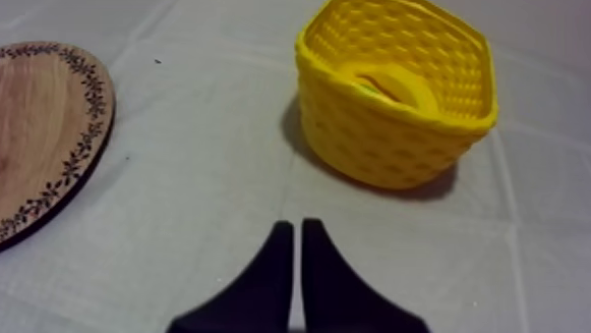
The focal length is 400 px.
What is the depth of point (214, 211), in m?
0.31
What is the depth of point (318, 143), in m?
0.35
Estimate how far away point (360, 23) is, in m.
0.45
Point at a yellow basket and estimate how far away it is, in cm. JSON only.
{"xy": [381, 41], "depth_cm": 46.1}
